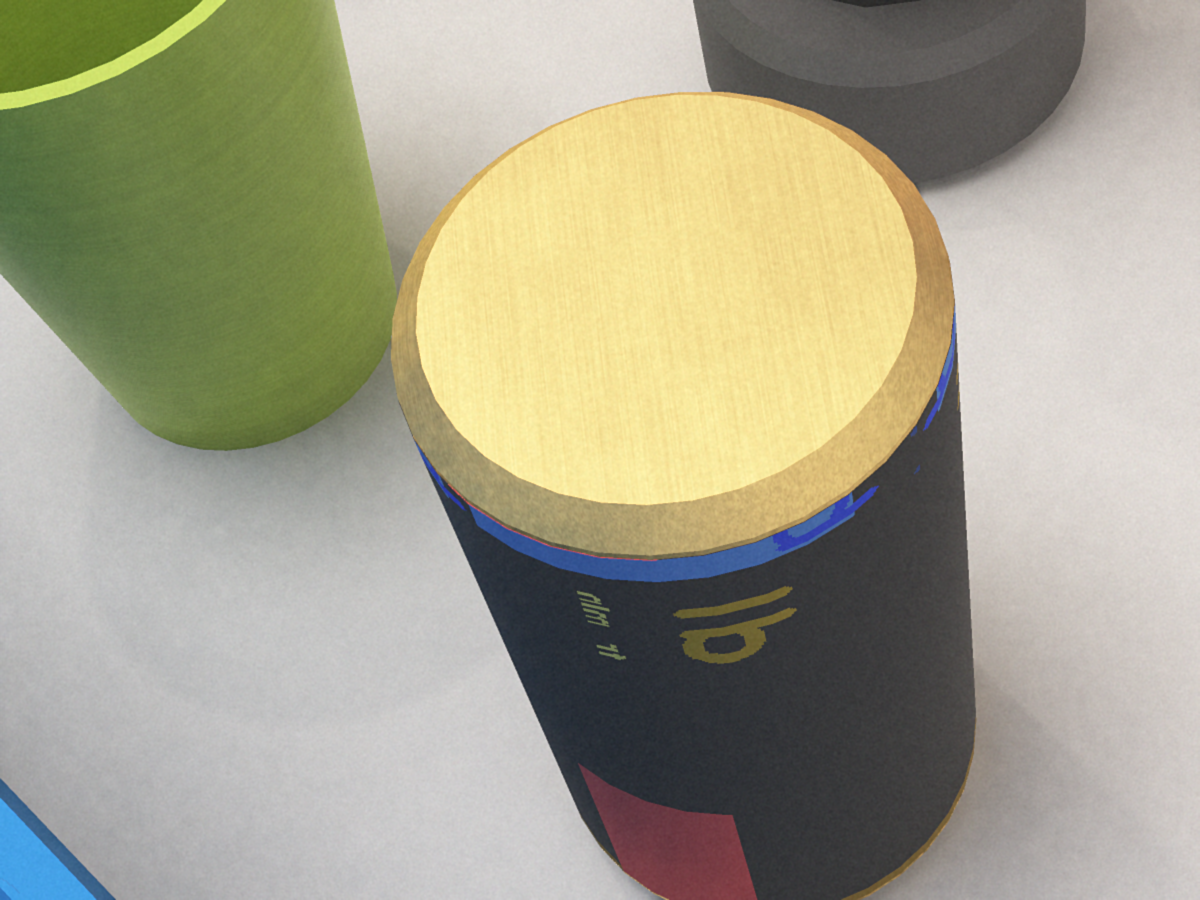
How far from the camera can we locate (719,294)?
249 mm

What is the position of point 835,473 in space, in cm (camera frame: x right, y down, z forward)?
(2.5, 0.3, 23.6)

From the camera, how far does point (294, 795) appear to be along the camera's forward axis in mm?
360

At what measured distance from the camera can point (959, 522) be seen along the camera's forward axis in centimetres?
27.8

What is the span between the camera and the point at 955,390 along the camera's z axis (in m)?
0.257

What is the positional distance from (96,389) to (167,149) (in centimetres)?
10.3

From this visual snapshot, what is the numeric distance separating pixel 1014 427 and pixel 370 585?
115 mm

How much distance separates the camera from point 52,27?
1.257ft

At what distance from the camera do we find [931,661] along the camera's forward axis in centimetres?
28.8

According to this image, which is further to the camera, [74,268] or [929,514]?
[74,268]

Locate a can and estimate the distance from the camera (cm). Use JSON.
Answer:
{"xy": [711, 483], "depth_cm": 23.5}

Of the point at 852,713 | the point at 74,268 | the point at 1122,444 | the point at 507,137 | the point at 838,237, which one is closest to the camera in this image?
the point at 838,237

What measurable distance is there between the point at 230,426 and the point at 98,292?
50 millimetres

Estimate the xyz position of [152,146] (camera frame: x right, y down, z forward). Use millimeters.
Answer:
(-65, -44, 318)

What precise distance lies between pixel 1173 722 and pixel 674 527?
0.454 ft

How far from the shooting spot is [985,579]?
36.1cm

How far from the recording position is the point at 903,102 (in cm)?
38.3

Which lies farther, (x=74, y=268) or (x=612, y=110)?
(x=74, y=268)
